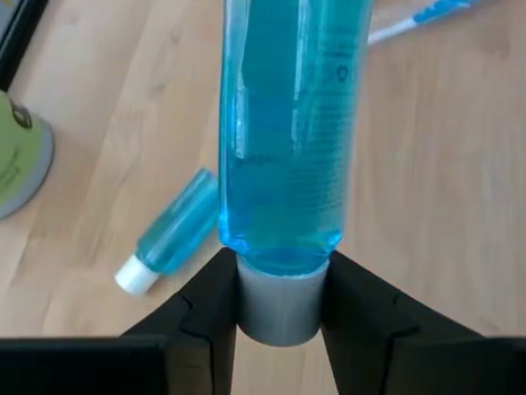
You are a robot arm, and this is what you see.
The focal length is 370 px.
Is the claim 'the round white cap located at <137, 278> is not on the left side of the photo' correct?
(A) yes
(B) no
B
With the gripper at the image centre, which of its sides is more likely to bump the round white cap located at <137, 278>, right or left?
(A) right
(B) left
B
